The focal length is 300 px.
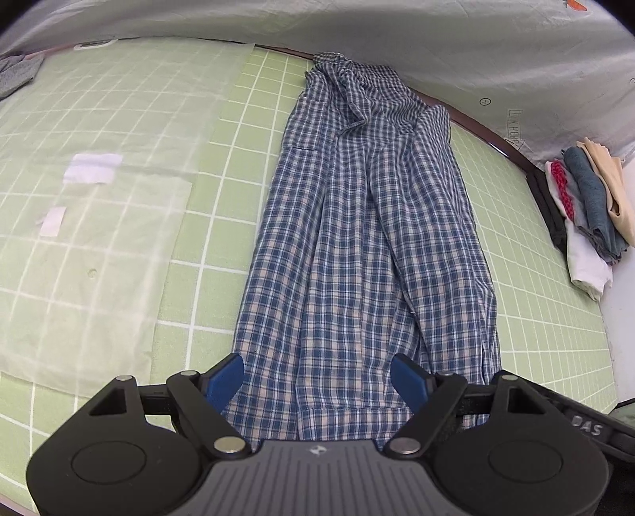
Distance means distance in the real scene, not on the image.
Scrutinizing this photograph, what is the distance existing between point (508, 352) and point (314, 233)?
257mm

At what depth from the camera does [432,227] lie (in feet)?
0.78

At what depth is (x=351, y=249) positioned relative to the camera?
0.23m

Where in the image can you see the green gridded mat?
(237,167)

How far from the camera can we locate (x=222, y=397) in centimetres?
10.5

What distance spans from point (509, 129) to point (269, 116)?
58.2cm

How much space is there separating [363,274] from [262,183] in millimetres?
124

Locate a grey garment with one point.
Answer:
(15, 71)

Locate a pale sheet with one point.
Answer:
(397, 35)

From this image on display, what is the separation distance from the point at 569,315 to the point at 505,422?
0.54m

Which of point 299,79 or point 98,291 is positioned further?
point 299,79

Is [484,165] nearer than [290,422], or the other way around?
[290,422]

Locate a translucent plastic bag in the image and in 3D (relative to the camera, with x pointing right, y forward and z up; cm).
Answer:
[91,222], at (-17.6, 18.0, 5.4)

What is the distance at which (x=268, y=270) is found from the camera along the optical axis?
0.20 meters

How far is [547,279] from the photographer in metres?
0.41

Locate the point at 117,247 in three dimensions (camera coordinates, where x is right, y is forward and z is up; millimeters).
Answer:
(-146, 181, 32)

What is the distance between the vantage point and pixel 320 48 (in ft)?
1.33

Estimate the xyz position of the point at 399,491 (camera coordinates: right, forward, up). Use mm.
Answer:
(16, 46, -38)

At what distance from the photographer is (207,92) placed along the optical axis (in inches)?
11.33

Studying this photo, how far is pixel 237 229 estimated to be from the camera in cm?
22.6

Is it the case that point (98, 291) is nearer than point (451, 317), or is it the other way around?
point (98, 291)
